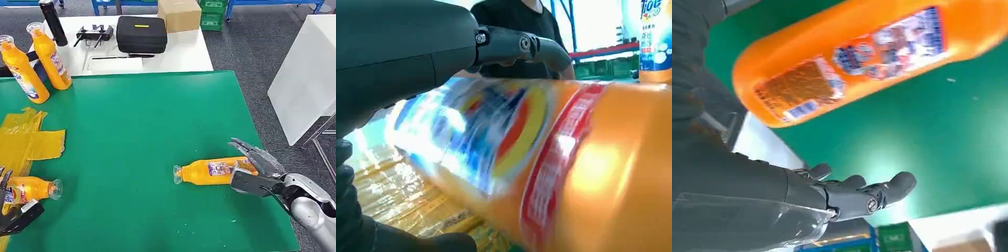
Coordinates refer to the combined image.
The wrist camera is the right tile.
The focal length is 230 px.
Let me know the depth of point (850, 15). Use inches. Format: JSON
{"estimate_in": 6.9}

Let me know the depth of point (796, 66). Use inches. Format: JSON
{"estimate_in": 7.7}

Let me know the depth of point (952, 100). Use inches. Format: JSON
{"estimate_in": 11.8}

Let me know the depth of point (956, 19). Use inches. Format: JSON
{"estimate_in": 6.4}

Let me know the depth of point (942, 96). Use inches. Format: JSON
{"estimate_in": 11.7}

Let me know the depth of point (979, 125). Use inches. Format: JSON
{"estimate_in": 12.8}

